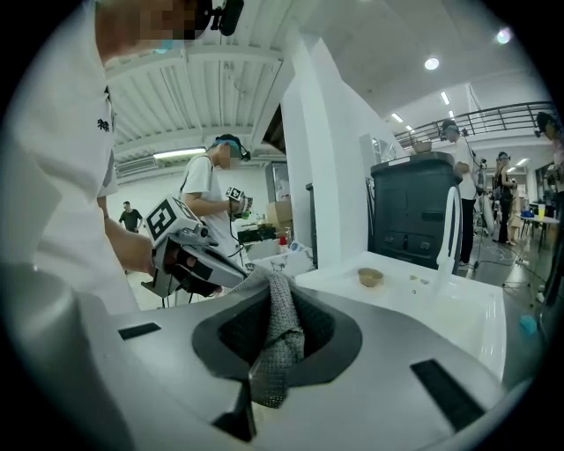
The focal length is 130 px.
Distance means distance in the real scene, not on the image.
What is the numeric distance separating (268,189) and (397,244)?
2.401 meters

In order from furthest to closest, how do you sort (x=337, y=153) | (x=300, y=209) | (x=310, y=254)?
(x=300, y=209)
(x=310, y=254)
(x=337, y=153)

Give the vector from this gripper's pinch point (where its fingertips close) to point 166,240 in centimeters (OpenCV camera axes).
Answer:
(-15.2, -2.9, 4.3)

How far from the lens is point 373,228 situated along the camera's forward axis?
83.6 cm

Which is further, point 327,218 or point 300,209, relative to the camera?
point 300,209

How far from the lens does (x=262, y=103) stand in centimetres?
160.5

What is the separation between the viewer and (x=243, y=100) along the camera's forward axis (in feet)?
5.326

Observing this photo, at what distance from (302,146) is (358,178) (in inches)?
43.61

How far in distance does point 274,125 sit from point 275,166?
32.37 inches

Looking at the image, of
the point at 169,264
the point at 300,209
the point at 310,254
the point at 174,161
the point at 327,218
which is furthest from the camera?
the point at 174,161

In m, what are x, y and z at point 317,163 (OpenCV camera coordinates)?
(0.214, -0.351, 0.729)

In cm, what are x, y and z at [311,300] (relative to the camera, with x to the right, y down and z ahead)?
(2.0, 5.1, 7.9)

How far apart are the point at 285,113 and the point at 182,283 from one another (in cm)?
199.7

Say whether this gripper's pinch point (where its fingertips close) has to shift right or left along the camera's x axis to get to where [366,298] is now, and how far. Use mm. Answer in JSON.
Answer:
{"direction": "right", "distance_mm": 347}

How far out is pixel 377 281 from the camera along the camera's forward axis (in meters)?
0.487

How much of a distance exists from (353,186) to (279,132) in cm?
247.3

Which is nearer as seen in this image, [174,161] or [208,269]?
[208,269]

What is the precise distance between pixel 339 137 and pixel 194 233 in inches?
30.44

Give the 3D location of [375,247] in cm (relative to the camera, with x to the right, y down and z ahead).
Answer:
(66.6, 17.6, 81.6)

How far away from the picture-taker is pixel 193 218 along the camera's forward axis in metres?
0.195

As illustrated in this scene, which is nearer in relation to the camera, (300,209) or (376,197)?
(376,197)

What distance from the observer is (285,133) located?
1.501m

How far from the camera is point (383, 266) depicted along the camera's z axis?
53.7 centimetres

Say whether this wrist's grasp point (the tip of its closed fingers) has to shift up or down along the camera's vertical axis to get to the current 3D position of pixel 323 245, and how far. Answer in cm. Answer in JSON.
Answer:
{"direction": "down", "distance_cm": 8.3}

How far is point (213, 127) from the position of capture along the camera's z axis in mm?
2107

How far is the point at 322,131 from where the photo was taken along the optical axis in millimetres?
636

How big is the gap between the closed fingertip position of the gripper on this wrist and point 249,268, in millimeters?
693
